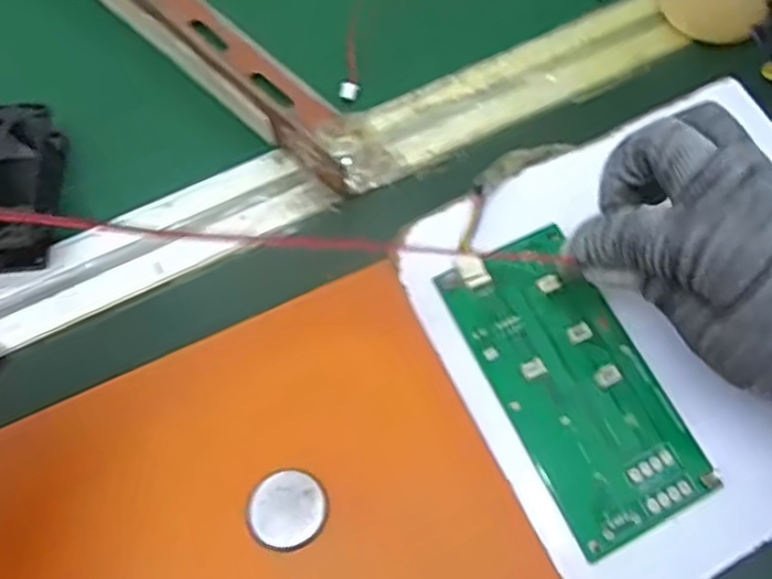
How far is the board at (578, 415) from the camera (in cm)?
34.1
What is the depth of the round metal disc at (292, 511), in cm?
30.5
